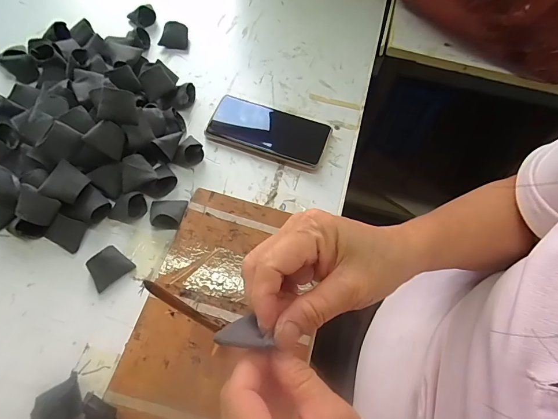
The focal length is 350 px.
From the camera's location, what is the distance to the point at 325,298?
7.89 inches

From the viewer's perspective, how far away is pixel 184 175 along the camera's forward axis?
1.498 feet

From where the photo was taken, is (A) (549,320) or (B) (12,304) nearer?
(A) (549,320)

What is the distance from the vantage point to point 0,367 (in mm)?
354

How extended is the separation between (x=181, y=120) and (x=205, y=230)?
17.1 centimetres

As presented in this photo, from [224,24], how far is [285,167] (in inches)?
11.52

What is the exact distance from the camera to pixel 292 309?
19.9 cm

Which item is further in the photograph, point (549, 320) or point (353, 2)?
point (353, 2)

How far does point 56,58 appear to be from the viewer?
19.19 inches

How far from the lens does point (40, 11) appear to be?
0.579 metres

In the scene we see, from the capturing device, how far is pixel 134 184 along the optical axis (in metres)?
0.416

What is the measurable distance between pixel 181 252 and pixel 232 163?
0.136 meters

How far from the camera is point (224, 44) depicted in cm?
55.8

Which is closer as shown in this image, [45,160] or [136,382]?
[136,382]

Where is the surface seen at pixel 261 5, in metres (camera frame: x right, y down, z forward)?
(-0.029, -0.344, 0.594)

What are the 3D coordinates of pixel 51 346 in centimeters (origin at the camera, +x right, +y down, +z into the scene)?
(-23.4, 14.1, 36.4)

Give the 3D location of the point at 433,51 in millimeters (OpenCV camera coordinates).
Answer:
(247, -253, 560)

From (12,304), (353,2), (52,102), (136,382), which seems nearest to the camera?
(136,382)

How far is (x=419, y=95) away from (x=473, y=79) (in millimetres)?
286

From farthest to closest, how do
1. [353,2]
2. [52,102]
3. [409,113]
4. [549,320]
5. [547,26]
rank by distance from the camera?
1. [409,113]
2. [353,2]
3. [547,26]
4. [52,102]
5. [549,320]

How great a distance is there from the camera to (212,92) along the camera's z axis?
51.7 centimetres

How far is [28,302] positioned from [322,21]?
0.600 meters

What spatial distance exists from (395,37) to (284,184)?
1.050 feet
